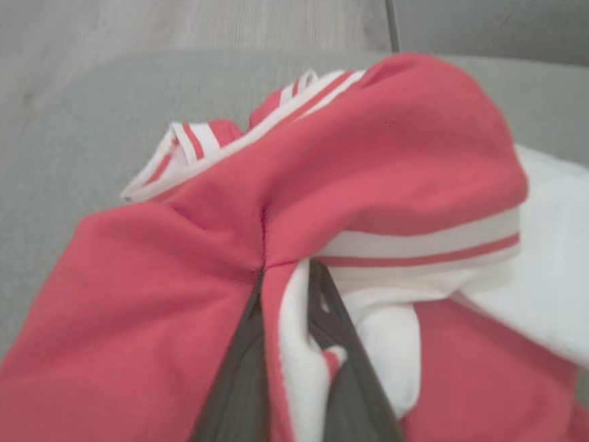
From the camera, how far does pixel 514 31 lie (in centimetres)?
36.7

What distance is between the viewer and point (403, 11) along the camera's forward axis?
1.801 ft

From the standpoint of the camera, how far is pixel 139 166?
0.177m

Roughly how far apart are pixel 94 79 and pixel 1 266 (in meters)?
0.139

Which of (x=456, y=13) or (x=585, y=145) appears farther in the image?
(x=456, y=13)

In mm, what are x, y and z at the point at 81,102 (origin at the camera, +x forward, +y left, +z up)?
(213, 137, 77)

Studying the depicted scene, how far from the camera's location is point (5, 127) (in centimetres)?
68.5

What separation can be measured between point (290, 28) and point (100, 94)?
29.41 inches

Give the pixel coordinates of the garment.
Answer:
(387,154)

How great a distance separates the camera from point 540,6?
1.144ft

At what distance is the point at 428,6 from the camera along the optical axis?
0.471 metres

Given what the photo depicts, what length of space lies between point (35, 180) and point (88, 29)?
0.884 meters

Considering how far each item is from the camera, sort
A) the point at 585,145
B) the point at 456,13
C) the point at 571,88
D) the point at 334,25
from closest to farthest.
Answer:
the point at 585,145
the point at 571,88
the point at 456,13
the point at 334,25

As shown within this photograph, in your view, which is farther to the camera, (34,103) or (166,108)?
(34,103)

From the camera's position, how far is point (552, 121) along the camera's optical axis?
18.6cm

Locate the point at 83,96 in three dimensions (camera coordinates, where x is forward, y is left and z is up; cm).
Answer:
(21.6, 13.8, 8.2)

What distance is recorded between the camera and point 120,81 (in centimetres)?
22.2

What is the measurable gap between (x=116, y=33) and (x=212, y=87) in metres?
0.823
